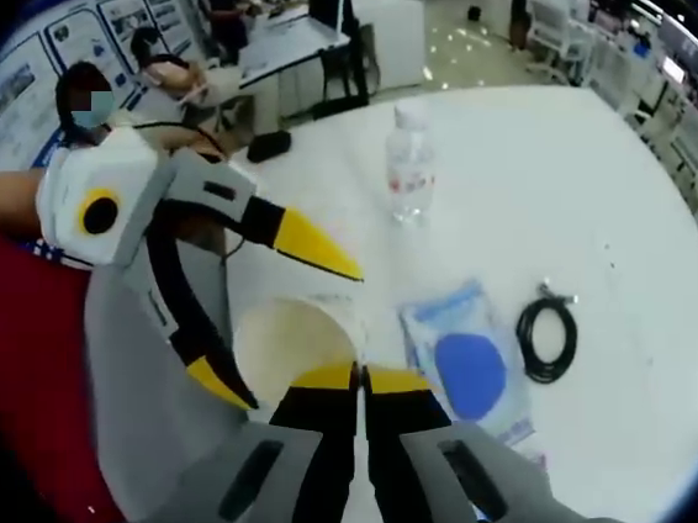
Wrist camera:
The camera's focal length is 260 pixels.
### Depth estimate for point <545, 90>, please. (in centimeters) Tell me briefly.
About 47.4 cm from the camera.

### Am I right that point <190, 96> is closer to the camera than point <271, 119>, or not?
Yes.

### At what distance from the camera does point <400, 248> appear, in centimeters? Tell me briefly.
34.8 cm from the camera.

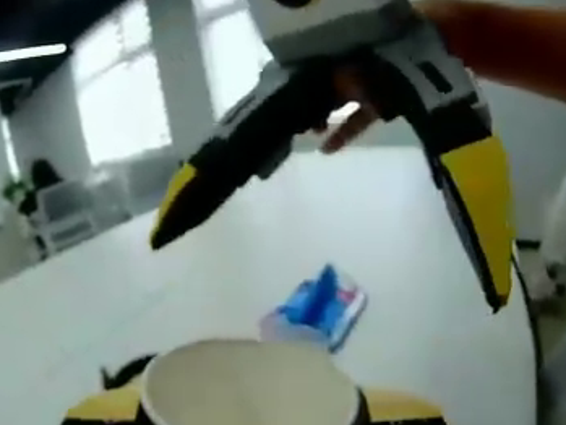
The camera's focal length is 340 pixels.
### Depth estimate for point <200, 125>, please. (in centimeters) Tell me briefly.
About 308.9 cm from the camera.

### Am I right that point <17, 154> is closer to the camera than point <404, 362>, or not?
No.

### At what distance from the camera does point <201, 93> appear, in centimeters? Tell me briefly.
297.6 cm from the camera.

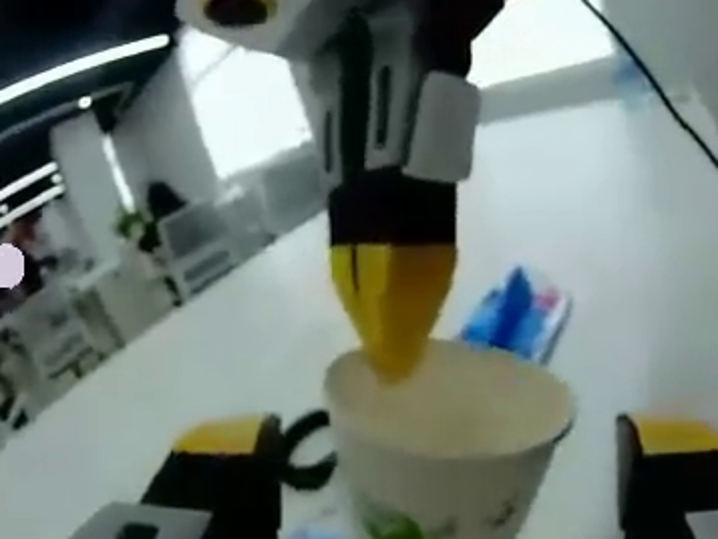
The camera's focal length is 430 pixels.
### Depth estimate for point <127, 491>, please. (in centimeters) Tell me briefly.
About 42.2 cm from the camera.

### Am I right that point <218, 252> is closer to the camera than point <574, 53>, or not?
No.

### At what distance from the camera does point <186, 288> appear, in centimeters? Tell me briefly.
263.7 cm from the camera.

